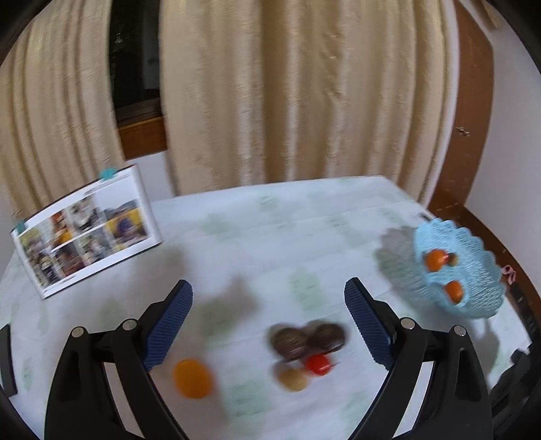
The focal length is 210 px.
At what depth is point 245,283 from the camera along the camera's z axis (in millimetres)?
272

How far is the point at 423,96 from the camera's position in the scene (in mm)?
575

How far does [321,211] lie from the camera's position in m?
0.402

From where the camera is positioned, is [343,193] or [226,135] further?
[226,135]

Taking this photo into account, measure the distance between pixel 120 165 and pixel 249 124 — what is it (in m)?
0.412

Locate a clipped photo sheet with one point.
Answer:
(84, 225)

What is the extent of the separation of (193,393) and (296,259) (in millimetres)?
230

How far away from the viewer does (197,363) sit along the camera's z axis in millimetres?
162

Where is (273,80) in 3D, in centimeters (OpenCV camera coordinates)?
(1.5, -41.4, 50.3)

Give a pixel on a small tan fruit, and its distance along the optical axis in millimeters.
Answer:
[292, 378], 157 millimeters

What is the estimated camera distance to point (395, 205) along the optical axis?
0.430m

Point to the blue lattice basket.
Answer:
[473,298]

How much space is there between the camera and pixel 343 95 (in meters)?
0.507

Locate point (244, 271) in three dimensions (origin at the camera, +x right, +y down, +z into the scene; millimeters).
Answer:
(-33, 69, 289)

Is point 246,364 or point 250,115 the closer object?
point 246,364

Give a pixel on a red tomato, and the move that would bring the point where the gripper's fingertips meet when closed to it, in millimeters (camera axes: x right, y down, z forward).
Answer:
(317,363), offset (49, 104, 37)

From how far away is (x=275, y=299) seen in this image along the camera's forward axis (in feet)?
0.832

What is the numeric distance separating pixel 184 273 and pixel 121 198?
0.159 m

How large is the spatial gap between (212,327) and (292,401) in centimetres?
12.6

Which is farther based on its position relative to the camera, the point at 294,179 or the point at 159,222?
the point at 294,179

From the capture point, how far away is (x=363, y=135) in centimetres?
71.1
